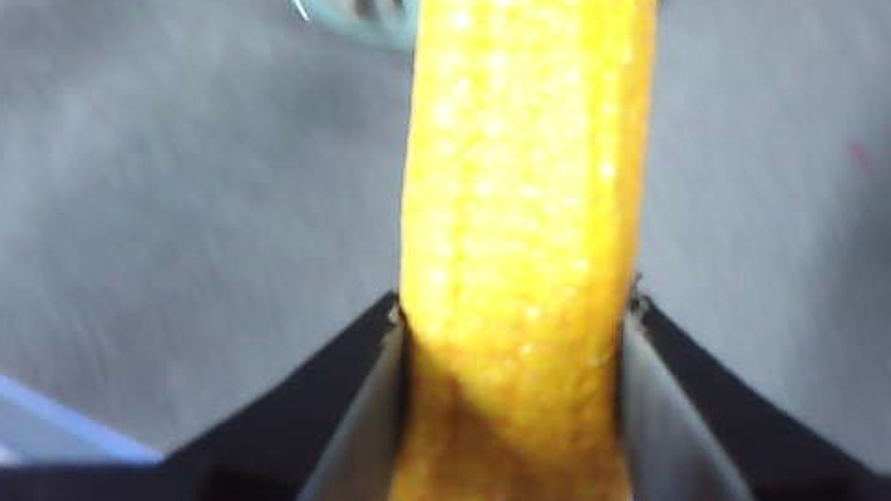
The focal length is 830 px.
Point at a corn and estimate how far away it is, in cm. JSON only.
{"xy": [537, 13], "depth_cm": 11.2}
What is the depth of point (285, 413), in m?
0.09
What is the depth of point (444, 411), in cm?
11.6
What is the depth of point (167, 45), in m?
0.50
